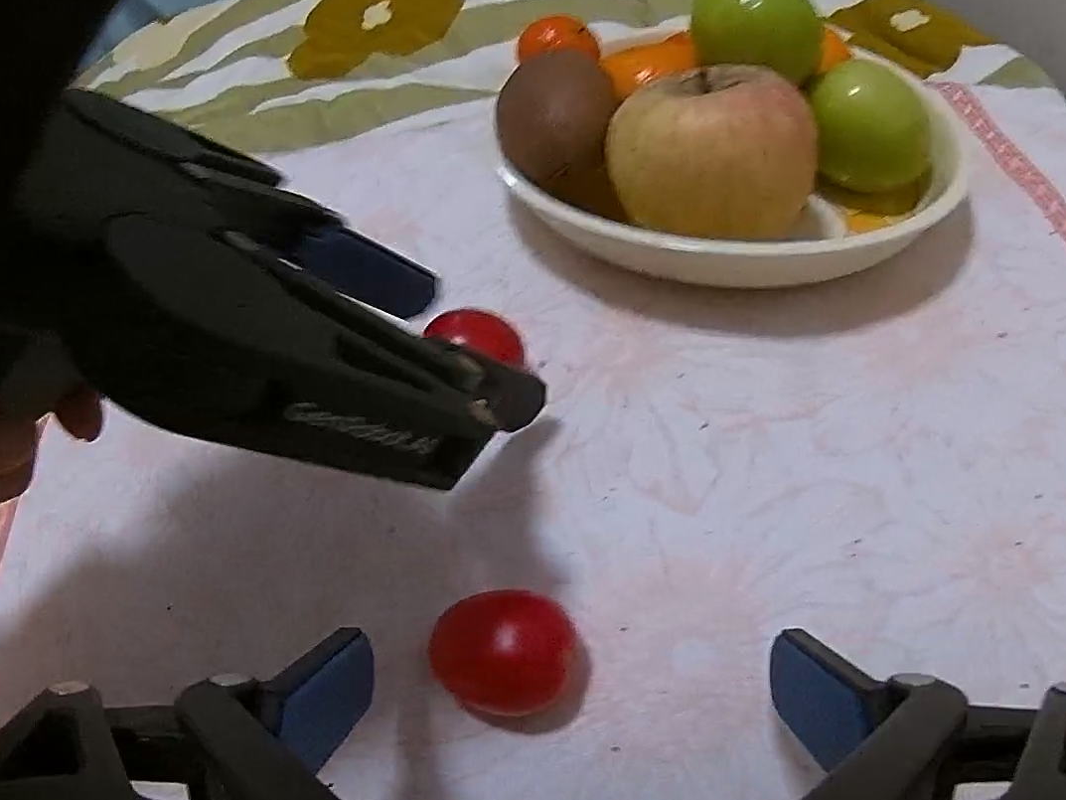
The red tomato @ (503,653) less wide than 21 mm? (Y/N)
N
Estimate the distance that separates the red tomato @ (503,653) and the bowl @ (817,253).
around 148 mm
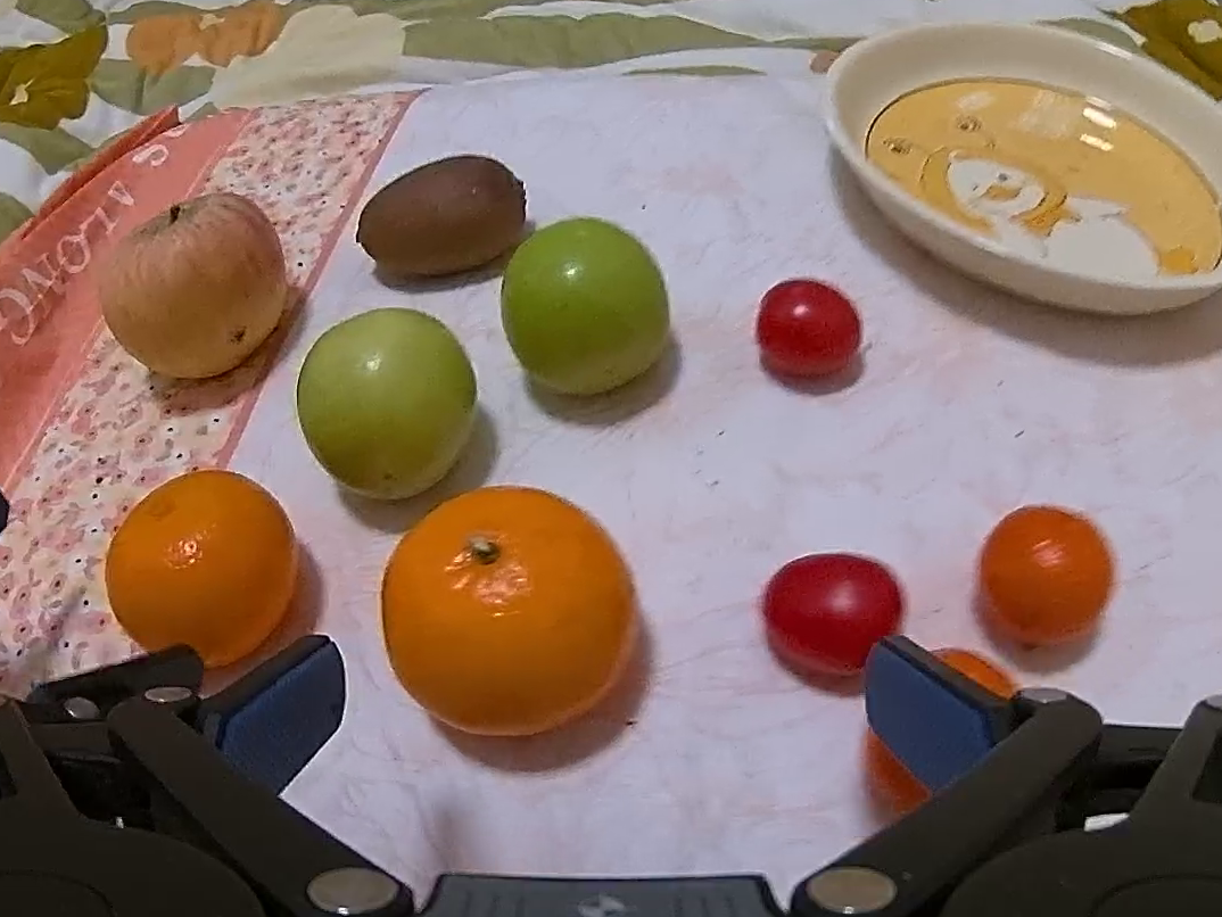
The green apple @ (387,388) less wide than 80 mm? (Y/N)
Y
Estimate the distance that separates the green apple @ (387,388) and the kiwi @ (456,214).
around 100 mm
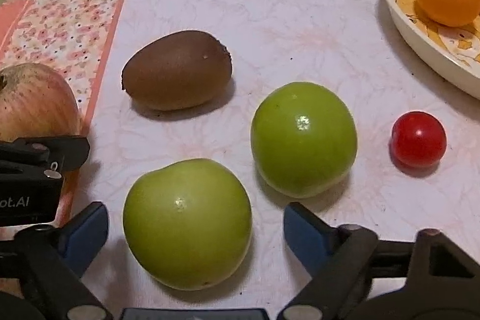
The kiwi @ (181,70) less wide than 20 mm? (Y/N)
N
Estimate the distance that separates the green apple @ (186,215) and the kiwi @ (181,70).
around 109 mm
